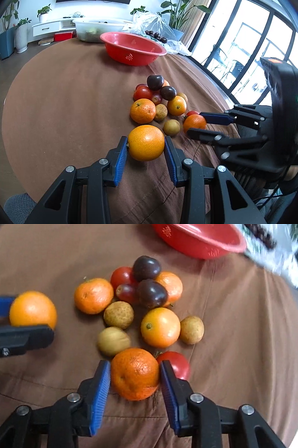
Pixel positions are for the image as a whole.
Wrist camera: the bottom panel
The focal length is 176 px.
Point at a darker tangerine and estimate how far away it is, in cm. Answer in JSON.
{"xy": [134, 373], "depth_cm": 11.4}
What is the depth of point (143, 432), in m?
0.12
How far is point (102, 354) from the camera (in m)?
0.16
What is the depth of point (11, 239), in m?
0.21
